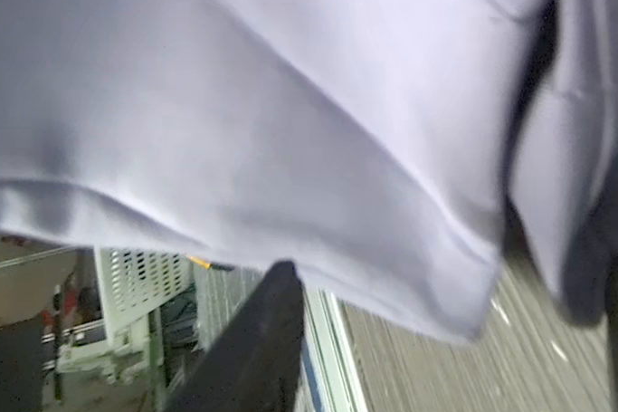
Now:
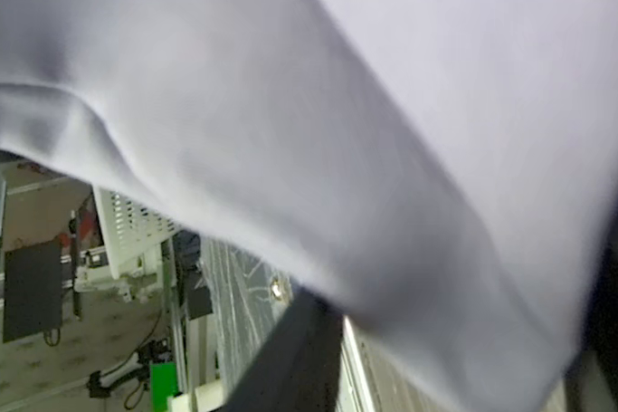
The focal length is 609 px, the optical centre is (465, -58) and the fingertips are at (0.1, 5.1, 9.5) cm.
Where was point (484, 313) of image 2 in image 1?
[443, 258]
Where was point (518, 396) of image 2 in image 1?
[471, 308]
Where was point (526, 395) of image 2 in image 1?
[476, 306]
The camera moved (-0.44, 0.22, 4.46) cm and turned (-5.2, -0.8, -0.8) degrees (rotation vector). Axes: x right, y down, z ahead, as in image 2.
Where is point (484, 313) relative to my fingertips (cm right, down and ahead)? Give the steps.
Same point in image 1: (443, 258)
Lens distortion: small
Corrected for the turn = (443, 258) rotated by (5.2, 0.8, 0.8) degrees = (448, 190)
Parallax in y = 190 - 313 = -123 px
Pixels from centre = 190 - (-58) = 248 px
Depth = (focal length * move down - pixels from centre * move ahead) / parallax = (609 * 0.22 - 248 * 4.46) / (-123) = (133.98 - 1106.08) / (-123) = -972.1 / (-123) = 7.9 cm
Right of the camera ~ 0.3 cm
Down from the camera ~ 4.5 cm
From the fingertips = (right, down, depth) - fingertips = (0.3, 4.5, 7.9) - (0.1, 5.1, 9.5) = (0.2, -0.6, -1.6) cm
Between the fingers? maybe
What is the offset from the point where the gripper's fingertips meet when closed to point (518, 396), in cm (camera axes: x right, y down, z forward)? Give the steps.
Same point in image 1: (471, 308)
Lens distortion: small
Corrected for the turn = (471, 308) rotated by (5.2, 0.8, 0.8) degrees = (475, 237)
Parallax in y = 237 - 396 = -159 px
Pixels from centre = 237 - (-58) = 295 px
Depth = (focal length * move down - pixels from centre * move ahead) / parallax = (609 * 0.22 - 295 * 4.46) / (-159) = (133.98 - 1315.7) / (-159) = -1181.72 / (-159) = 7.4 cm
Right of the camera ~ 0.7 cm
Down from the camera ~ 5.1 cm
From the fingertips = (right, down, depth) - fingertips = (0.7, 5.1, 7.4) - (0.1, 5.1, 9.5) = (0.6, 0.0, -2.1) cm
Between the fingers? yes
